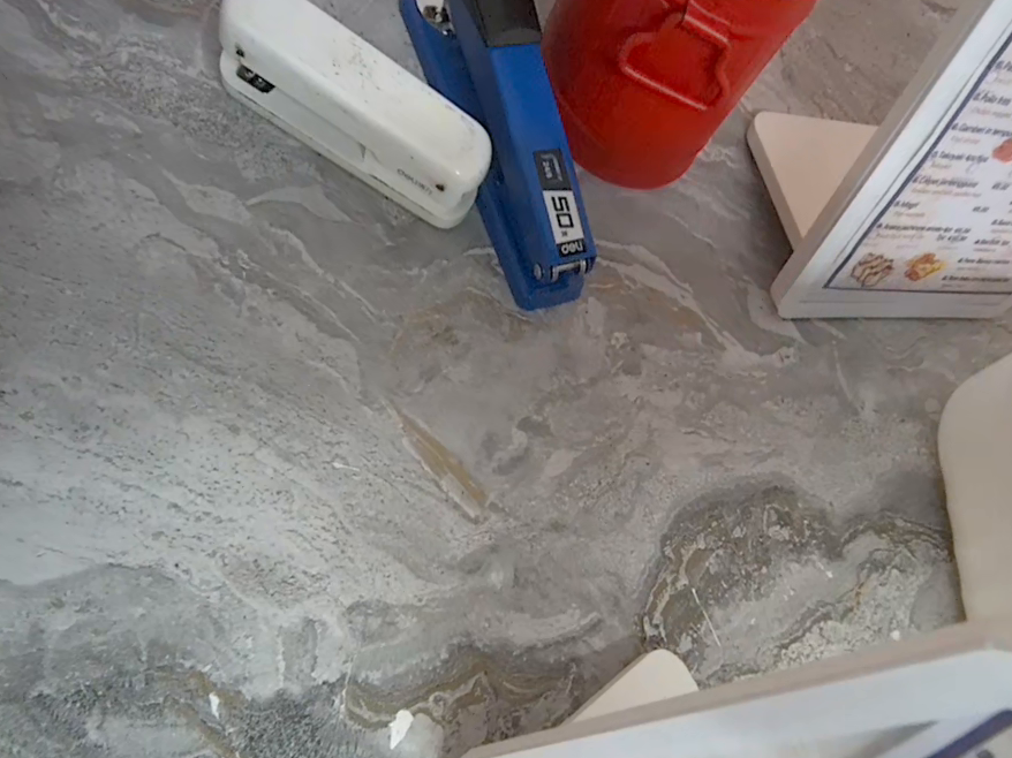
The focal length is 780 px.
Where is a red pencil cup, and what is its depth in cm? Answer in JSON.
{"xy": [665, 36], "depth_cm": 28.5}
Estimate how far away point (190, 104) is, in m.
0.295
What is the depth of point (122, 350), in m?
0.268
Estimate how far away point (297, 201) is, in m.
0.303
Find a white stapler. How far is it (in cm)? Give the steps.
Position in the image: (296, 65)
Edges: (316, 149), (380, 52)
Span in pixels = sqrt((380 - 316)^2 + (149 - 52)^2) = 116 px
Real span: about 4.3 cm
Depth = focal length * real span / span in pixels = 780 * 4.3 / 116 = 28.9 cm
